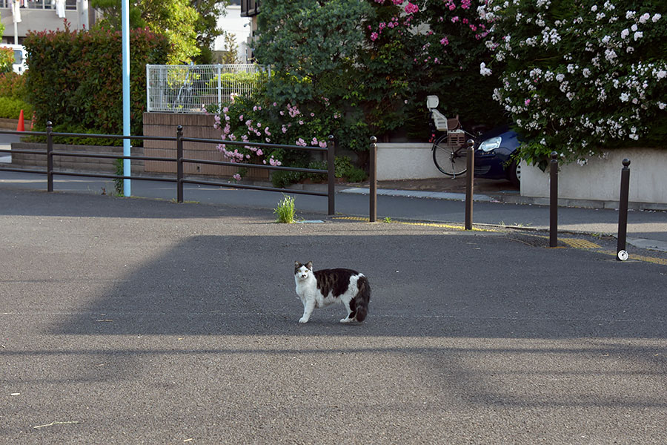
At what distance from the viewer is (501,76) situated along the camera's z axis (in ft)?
52.2

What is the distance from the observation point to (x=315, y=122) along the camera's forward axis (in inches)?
736

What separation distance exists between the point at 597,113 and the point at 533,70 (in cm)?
135

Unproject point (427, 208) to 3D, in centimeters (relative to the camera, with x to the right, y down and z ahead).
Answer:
(162, -25, 1455)

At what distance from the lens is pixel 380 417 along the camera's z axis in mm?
4430

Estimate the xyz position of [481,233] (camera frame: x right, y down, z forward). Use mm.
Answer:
(1925, 150, 11031)

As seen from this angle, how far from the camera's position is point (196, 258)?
9.32m

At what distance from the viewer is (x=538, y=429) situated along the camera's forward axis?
425cm

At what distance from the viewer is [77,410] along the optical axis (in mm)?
4527

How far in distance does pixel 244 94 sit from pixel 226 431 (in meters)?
16.6

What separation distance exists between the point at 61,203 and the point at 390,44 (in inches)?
322

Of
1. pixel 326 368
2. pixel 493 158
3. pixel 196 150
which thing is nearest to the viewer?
pixel 326 368

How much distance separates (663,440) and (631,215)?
9.72m

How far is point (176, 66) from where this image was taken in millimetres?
21578

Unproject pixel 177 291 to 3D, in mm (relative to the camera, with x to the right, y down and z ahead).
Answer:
(-1398, 621, 7594)

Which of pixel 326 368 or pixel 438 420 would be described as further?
pixel 326 368

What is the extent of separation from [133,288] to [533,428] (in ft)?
14.8

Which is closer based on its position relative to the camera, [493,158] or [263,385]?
[263,385]

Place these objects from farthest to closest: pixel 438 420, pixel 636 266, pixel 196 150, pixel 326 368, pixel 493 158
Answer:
pixel 196 150
pixel 493 158
pixel 636 266
pixel 326 368
pixel 438 420

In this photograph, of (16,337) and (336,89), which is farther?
(336,89)

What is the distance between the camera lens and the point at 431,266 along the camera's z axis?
29.1ft

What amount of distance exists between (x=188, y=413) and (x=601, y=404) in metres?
2.23

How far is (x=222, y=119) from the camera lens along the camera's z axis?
1969 cm
